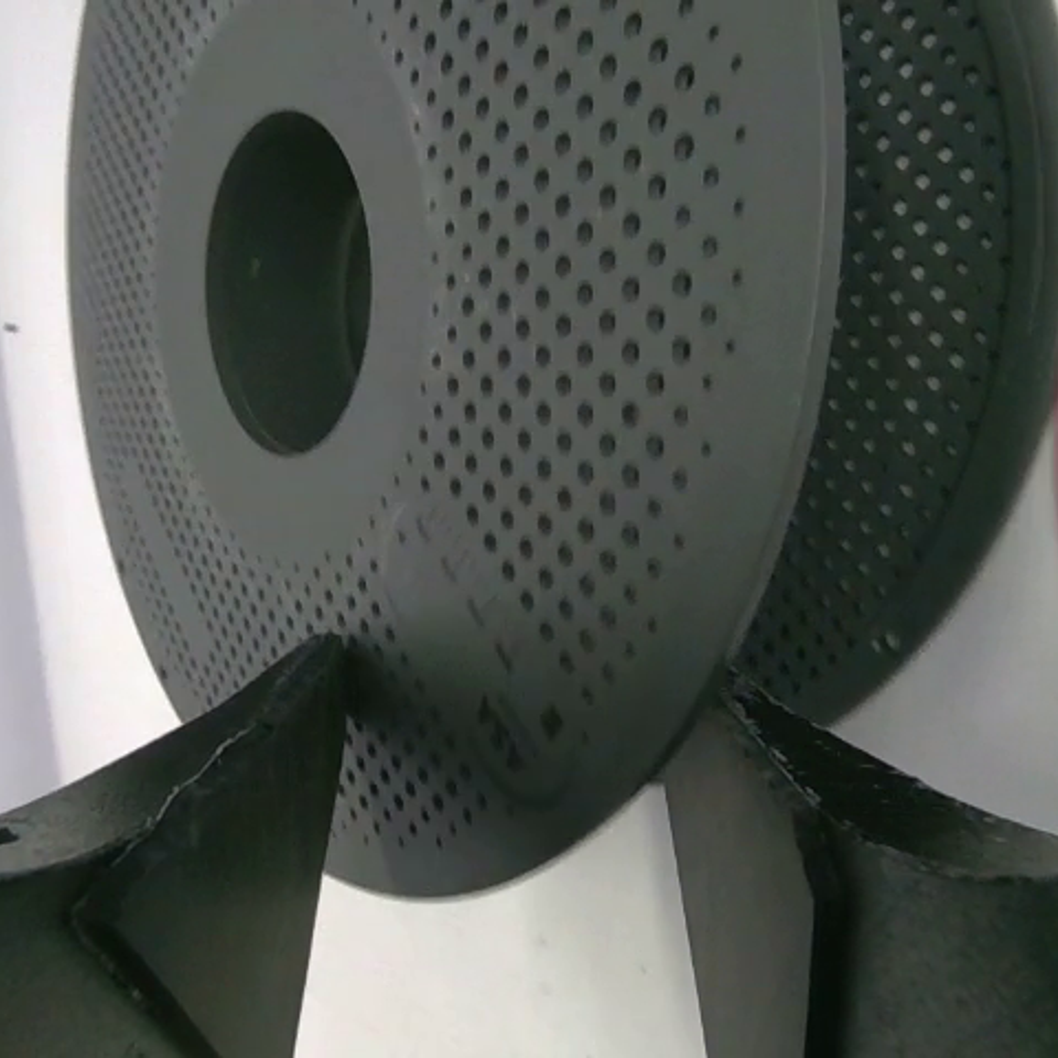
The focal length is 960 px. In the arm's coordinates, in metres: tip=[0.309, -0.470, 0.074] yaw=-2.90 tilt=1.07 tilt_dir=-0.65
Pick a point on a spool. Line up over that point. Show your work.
Spool: at (545, 331)
Going straight down, the gripper lands at: (510, 657)
Gap right in the picture ≈ 0.032 m
Gap up in the picture ≈ 0.047 m
Picture right, in the arm's axes = (cos(yaw), sin(yaw)) = (cos(-2.90), sin(-2.90)) = (-0.971, -0.239)
Picture up, in the arm's axes = (-sin(yaw), cos(yaw)) = (0.239, -0.971)
Move = gap right · picture right + gap up · picture up = 0.032 · (-0.971, -0.239) + 0.047 · (0.239, -0.971) = (-0.020, -0.053) m
Goal = tip + move = (0.309, -0.470) + (-0.020, -0.053) = (0.289, -0.523) m
Distance to move = √((-0.020)² + (-0.053)²) = 0.057 m
Lined up already (within 0.02 m)? 0.057 ≥ 0.02, so no
